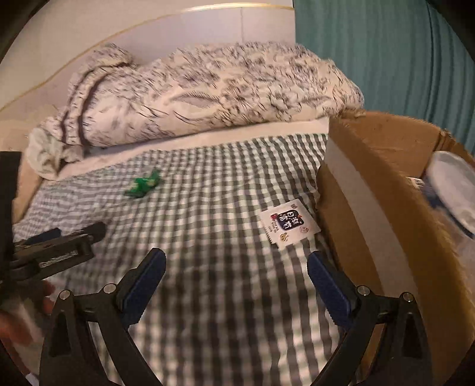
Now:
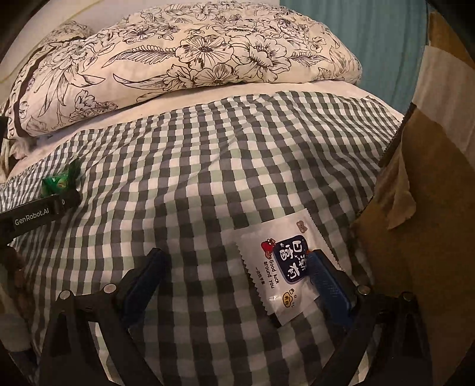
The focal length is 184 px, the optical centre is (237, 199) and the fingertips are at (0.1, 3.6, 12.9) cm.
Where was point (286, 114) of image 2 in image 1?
[292, 152]
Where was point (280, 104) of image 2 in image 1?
[289, 145]
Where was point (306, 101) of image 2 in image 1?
[306, 141]
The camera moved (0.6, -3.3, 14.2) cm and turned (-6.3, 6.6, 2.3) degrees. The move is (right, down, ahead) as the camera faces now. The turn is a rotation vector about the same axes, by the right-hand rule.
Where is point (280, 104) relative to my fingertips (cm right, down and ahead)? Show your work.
In image 1: (289, 145)
Lens distortion: too large to triangulate
Depth ≈ 19.9 cm
Right of the camera ≈ 5.2 cm
Down from the camera ≈ -11.5 cm
Offset = (right, down, depth) − fingertips = (5.2, -11.5, 19.9) − (0.1, 3.6, 12.9) = (5.1, -15.1, 7.0) cm
Would the fingertips close on that exact spot? no
